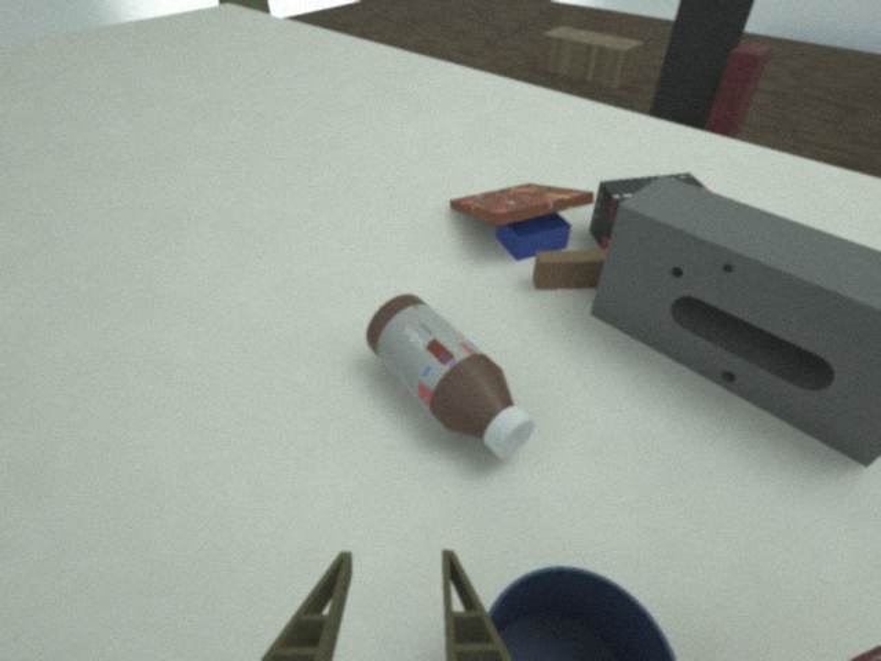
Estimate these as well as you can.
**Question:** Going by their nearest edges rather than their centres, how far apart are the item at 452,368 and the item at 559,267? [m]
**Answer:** 0.11 m.

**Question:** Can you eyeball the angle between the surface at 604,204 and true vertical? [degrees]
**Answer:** 0 deg.

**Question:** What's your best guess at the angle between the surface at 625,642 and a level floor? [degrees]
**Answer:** 90 deg.

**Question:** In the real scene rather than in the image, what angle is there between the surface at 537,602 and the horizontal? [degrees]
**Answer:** 90 deg.

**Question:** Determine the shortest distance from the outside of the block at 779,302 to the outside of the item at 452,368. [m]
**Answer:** 0.12 m.

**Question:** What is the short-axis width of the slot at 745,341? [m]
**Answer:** 0.03 m.

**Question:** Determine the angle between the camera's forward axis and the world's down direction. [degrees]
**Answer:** 46 deg.

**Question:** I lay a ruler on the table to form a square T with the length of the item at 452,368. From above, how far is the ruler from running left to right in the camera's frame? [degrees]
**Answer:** 37 deg.

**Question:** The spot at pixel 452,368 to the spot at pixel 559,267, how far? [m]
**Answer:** 0.17 m.

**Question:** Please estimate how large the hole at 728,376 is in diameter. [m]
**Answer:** 0.01 m.

